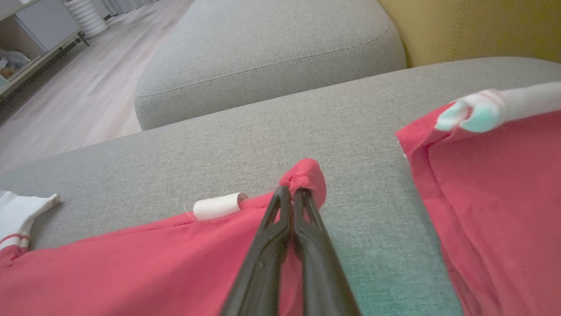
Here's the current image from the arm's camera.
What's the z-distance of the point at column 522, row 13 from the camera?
27.7 centimetres.
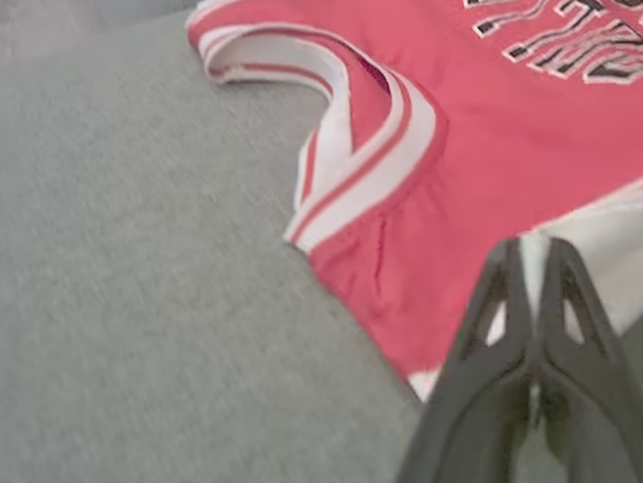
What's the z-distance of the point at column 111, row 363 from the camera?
22.3 centimetres.
